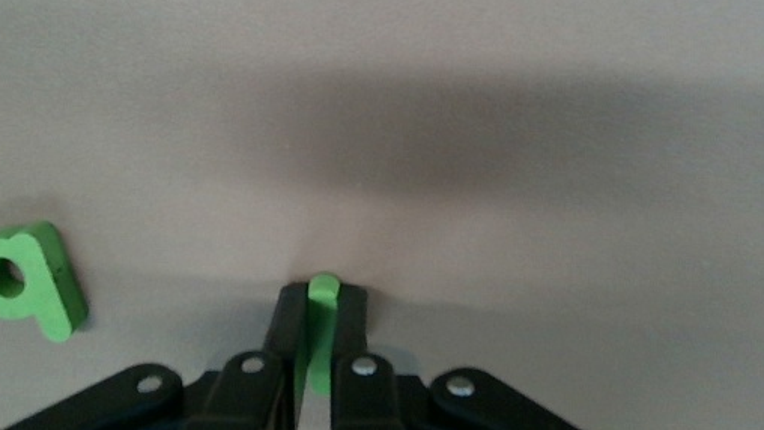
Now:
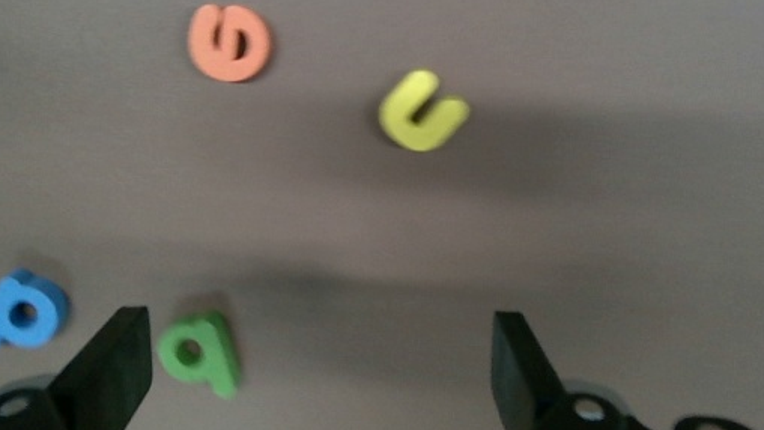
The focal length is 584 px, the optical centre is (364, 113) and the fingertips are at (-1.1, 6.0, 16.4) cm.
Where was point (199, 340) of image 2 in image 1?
[17, 260]
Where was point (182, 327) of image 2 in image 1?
out of view
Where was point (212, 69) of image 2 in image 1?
out of view
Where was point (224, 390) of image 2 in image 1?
[56, 329]
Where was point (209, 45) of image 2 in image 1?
out of view
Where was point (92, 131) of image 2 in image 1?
out of view
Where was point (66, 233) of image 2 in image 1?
out of view
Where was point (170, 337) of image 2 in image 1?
out of view
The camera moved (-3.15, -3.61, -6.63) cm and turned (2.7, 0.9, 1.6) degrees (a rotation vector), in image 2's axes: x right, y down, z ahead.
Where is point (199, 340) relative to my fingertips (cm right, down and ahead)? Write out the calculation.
Same point in image 1: (17, 260)
Lens distortion: small
With the camera's turn undone = (17, 260) rotated by (-2.7, -0.9, -1.6) degrees = (4, 301)
Parallax in x = 4 − 199 = -195 px
Pixels from centre = 4 − 364 = -360 px
Depth = (focal length × move right − pixels from centre × move ahead) ÷ parallax = (584 × (-3.15) − (-360) × (-6.63)) ÷ (-195) = (-1839.6 − 2386.8) ÷ (-195) = -4226.4 ÷ (-195) = 21.7 cm
Right of the camera = (x − centre x) × depth ÷ focal length = (199 − 364) × 21.7 ÷ 584 = -6.1 cm
Down from the camera = (y − centre y) × depth ÷ focal length = (340 − 113) × 21.7 ÷ 584 = 8.4 cm
Offset = (right, down, depth) − fingertips = (-6.1, 8.4, 21.7) − (-1.1, 6.0, 16.4) = (-5.0, 2.4, 5.3) cm
Between the fingers? no
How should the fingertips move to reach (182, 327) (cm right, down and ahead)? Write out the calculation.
Same point in image 1: out of view, so can't triangulate
Depth by eye ≈ 21.2 cm
Right of the camera = (x − centre x) × depth ÷ focal length = (182 − 364) × 21.2 ÷ 584 = -6.6 cm
Down from the camera = (y − centre y) × depth ÷ focal length = (327 − 113) × 21.2 ÷ 584 = 7.8 cm
Offset = (right, down, depth) − fingertips = (-6.6, 7.8, 21.2) − (-1.1, 6.0, 16.4) = (-5.5, 1.8, 4.8) cm
Between the fingers? no
